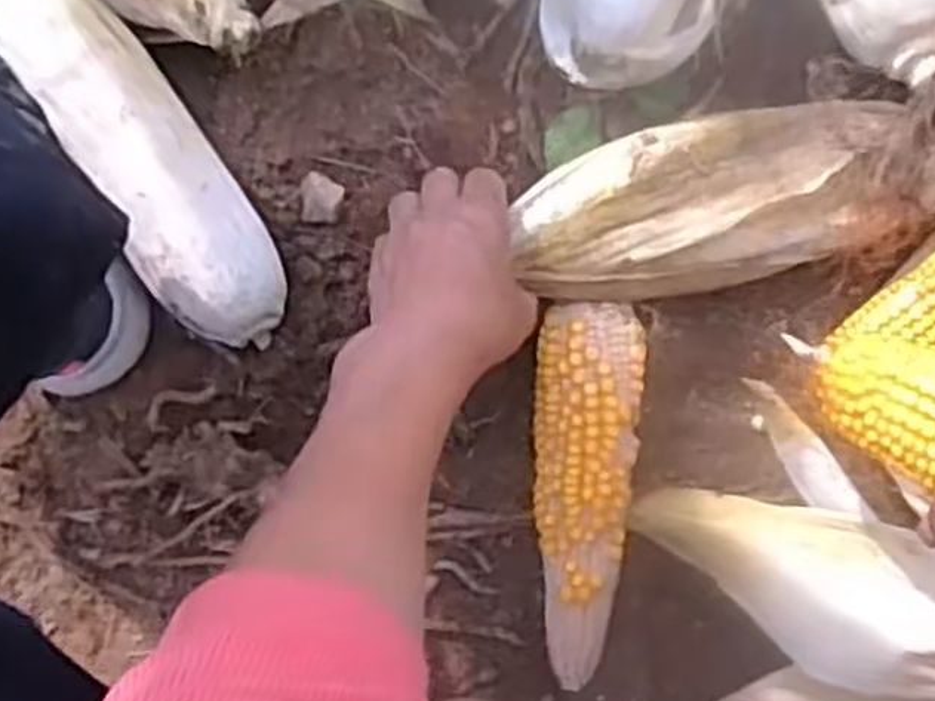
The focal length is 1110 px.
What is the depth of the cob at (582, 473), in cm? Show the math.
Opposite edges: (594, 303), (574, 691)
Actual size ~ 21.0 cm
Size in pixels = sqrt((594 - 574)**2 + (691 - 303)**2) = 389 px
Depth = focal length * actual size / size in pixels = 1110 * 21.0 / 389 = 59.9 cm
